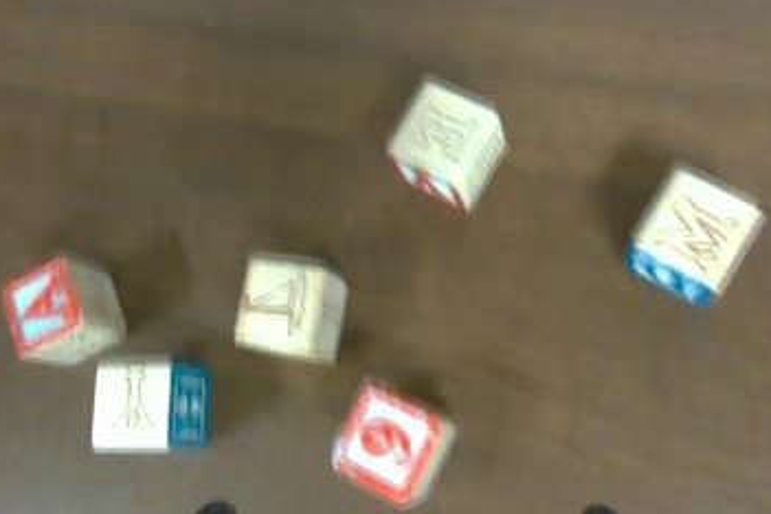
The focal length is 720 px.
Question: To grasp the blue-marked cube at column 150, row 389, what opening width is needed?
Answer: 1.6 inches

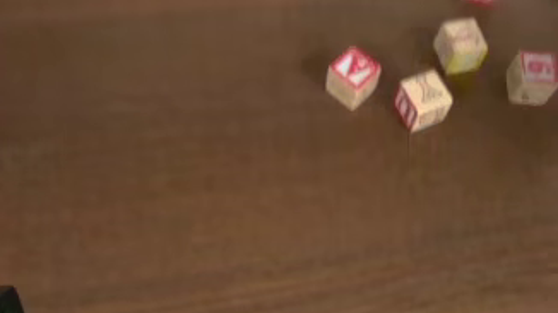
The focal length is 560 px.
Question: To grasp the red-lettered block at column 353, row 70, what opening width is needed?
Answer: 1.4 inches

